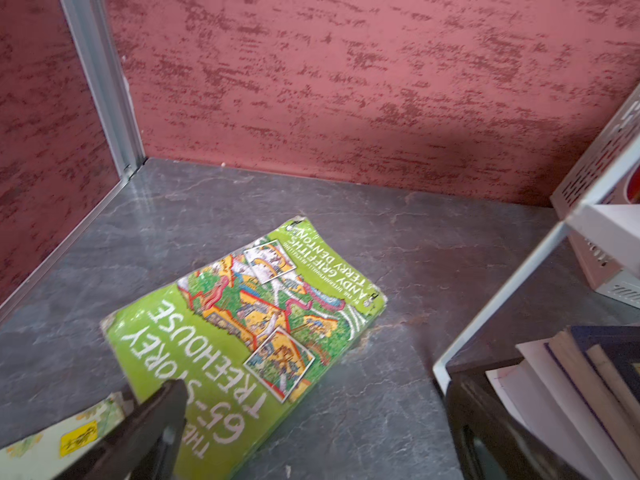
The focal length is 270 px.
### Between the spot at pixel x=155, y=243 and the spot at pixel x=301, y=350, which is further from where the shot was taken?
The spot at pixel x=155, y=243

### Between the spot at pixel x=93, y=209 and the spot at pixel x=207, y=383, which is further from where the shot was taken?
The spot at pixel x=93, y=209

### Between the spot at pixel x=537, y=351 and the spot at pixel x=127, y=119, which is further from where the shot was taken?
The spot at pixel x=127, y=119

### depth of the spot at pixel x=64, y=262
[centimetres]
26.3 cm

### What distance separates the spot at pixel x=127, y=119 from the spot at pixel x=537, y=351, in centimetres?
55.9 cm

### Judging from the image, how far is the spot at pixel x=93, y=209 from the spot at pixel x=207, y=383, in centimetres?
35.7 cm

